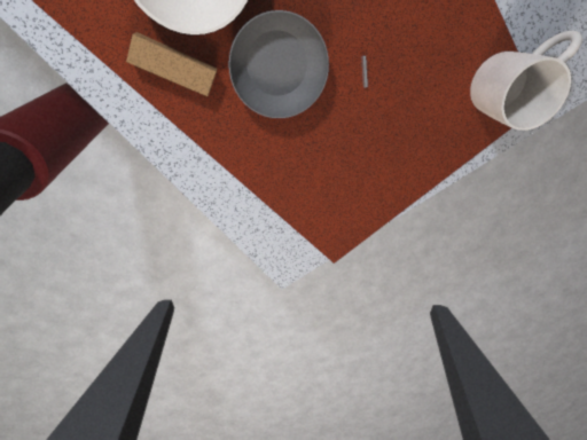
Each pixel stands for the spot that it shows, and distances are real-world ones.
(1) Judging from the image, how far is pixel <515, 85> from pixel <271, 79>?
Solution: 31.2 cm.
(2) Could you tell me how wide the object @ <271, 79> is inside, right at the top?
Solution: 10.6 cm.
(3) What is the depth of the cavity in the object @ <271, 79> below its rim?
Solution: 2.5 cm.
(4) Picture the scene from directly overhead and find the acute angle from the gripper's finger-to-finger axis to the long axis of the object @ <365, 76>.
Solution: 80°.
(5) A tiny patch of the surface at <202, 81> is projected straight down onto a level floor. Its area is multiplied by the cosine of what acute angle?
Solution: 0°.
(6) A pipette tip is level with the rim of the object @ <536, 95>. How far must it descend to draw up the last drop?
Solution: 6.4 cm.
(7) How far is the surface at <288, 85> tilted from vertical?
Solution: 89°.
